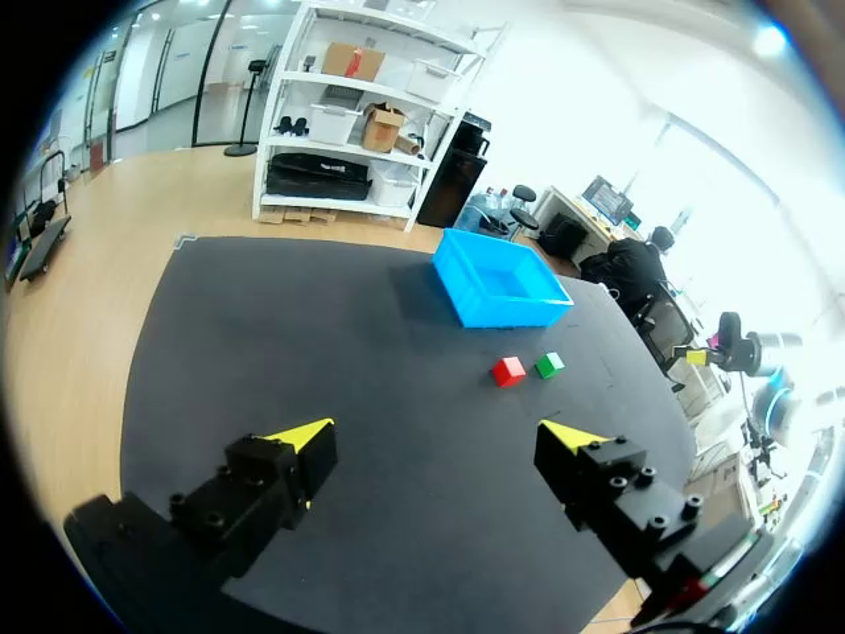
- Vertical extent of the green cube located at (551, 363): 2.5 cm
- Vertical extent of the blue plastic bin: 6.7 cm
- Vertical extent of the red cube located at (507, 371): 2.4 cm
